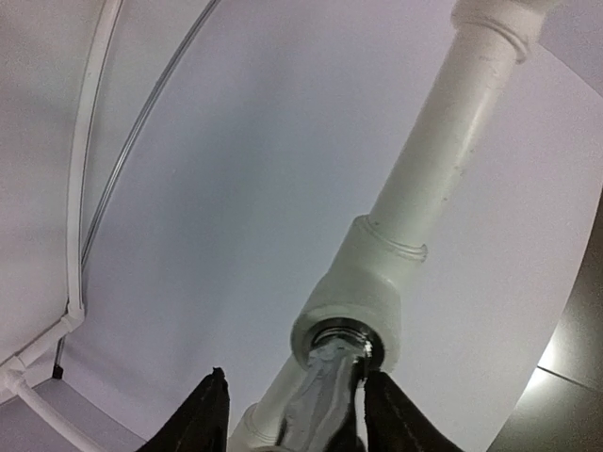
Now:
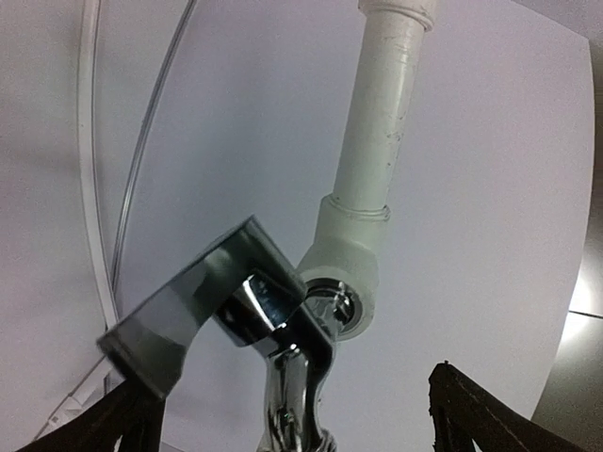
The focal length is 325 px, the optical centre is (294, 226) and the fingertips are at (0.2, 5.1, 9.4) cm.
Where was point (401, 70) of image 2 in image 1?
[486, 97]
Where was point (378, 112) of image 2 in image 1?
[450, 138]
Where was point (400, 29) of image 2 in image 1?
[499, 52]
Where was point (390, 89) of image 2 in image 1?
[469, 116]
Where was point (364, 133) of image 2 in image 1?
[428, 157]
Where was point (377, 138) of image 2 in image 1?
[441, 167]
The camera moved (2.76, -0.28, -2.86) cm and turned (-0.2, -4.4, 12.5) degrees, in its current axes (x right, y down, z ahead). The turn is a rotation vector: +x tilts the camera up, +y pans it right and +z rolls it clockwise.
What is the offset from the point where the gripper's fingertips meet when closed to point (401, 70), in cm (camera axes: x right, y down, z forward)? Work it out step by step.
Same point in image 1: (486, 97)
Lens distortion: too large to triangulate
Estimated depth ≈ 11.5 cm
Right of the camera ≈ 4.3 cm
Down from the camera ≈ -6.3 cm
From the fingertips = (right, down, depth) − fingertips = (4.3, -6.3, 11.5) − (0.2, 5.1, 9.4) = (4.1, -11.4, 2.1) cm
Would closing now pinch that exact spot? no
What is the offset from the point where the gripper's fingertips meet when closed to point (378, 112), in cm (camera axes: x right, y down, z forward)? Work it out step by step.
Same point in image 1: (450, 138)
Lens distortion: too large to triangulate
Estimated depth ≈ 12.2 cm
Right of the camera ≈ 3.4 cm
Down from the camera ≈ -4.6 cm
From the fingertips = (right, down, depth) − fingertips = (3.4, -4.6, 12.2) − (0.2, 5.1, 9.4) = (3.2, -9.7, 2.8) cm
Would closing now pinch that exact spot? no
